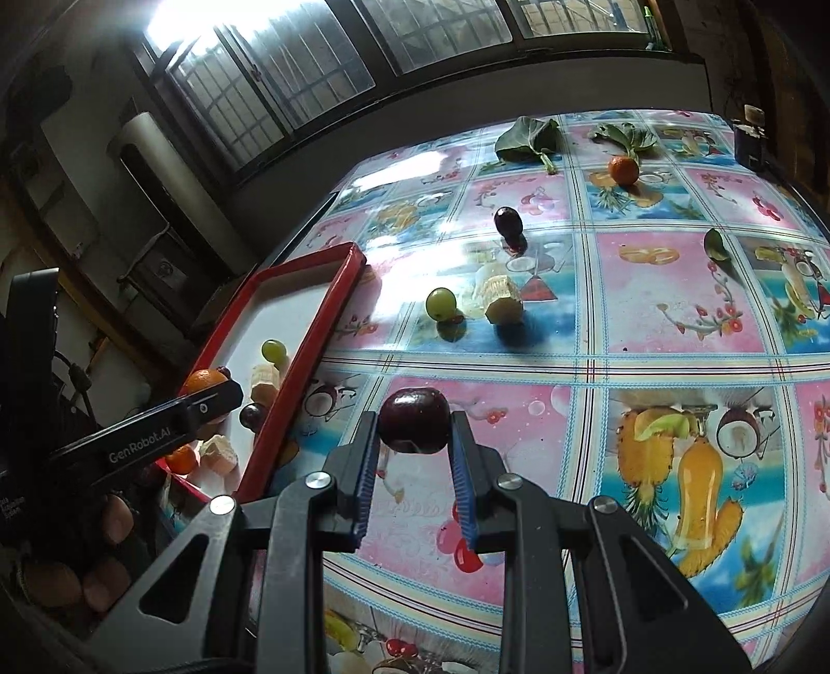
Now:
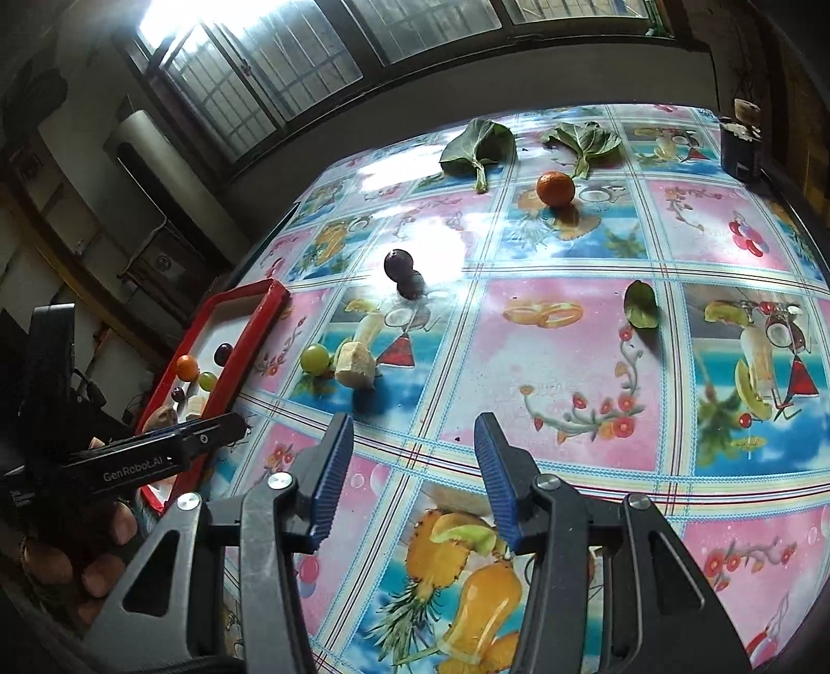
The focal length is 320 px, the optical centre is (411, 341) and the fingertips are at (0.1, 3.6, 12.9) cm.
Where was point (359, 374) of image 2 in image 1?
[517, 302]
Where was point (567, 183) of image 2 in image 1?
[634, 165]
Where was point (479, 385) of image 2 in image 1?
[624, 308]
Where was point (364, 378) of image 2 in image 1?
[518, 308]
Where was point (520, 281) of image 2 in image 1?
[622, 234]
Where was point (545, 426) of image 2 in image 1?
[687, 330]
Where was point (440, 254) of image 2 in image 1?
[537, 216]
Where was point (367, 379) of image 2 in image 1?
[519, 310]
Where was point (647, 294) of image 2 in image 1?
[718, 241]
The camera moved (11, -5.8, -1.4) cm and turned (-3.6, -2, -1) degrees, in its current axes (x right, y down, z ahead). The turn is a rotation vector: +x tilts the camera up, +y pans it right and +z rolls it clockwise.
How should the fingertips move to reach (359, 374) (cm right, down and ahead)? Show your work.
Match in image 1: (517, 302)
Lens distortion: small
Without the rotation = (517, 302) rotated by (3.6, 2, 1) degrees = (531, 283)
Disparity in x = 531 - 359 = 172 px
Pixels from centre = 531 - 411 = 120 px
Depth = (focal length × move right - pixels from centre × move ahead) / disparity = (320 × 11 - 120 × (-1.4)) / 172 = (3520 - (-168)) / 172 = 3688 / 172 = 21.4 cm
Right of the camera = (x - centre x) × depth / focal length = (359 - 411) × 21.4 / 320 = -3.5 cm
Down from the camera = (y - centre y) × depth / focal length = (374 - 341) × 21.4 / 320 = 2.2 cm
Offset = (right, down, depth) - fingertips = (-3.5, 2.2, 21.4) - (0.1, 3.6, 12.9) = (-3.6, -1.4, 8.5) cm
Between the fingers? no
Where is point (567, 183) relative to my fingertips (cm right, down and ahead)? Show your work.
Match in image 1: (634, 165)
Lens distortion: too large to triangulate
Estimated depth ≈ 22.9 cm
Right of the camera ≈ 13.6 cm
Down from the camera ≈ -13.8 cm
Offset = (right, down, depth) - fingertips = (13.6, -13.8, 22.9) - (0.1, 3.6, 12.9) = (13.5, -17.4, 10.0) cm
Between the fingers? no
